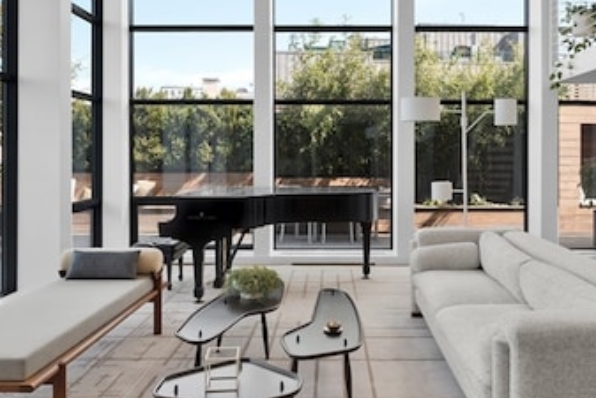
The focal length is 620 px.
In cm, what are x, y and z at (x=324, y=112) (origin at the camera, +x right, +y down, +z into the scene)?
(38, -120, 856)

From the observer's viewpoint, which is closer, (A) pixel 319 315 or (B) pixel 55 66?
(A) pixel 319 315

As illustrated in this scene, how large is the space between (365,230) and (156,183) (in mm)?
3182

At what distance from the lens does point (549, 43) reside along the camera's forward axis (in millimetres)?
8006

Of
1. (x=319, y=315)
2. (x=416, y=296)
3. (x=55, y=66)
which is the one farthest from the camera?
(x=55, y=66)

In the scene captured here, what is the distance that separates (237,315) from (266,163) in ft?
14.2

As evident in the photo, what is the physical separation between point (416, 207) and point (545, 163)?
1815 mm

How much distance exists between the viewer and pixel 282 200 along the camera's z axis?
6535 mm

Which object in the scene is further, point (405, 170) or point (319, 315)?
point (405, 170)

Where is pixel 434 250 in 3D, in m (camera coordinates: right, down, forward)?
(1.14, 0.42, 5.12)

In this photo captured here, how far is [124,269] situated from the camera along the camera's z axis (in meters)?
5.01

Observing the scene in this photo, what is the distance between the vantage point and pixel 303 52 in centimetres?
858

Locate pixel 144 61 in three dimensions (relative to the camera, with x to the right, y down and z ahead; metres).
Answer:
(-2.12, -1.92, 8.72)

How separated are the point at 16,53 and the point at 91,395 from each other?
384 cm

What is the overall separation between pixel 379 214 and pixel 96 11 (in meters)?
4.61

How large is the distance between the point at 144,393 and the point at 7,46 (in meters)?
4.00

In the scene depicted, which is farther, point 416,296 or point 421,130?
point 421,130

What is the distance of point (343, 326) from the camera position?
3898 millimetres

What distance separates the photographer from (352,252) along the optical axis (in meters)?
8.54

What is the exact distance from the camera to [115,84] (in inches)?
329

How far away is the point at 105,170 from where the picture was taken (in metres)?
8.44

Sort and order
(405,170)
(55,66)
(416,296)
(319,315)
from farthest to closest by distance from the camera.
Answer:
1. (405,170)
2. (55,66)
3. (416,296)
4. (319,315)

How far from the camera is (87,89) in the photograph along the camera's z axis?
807 cm
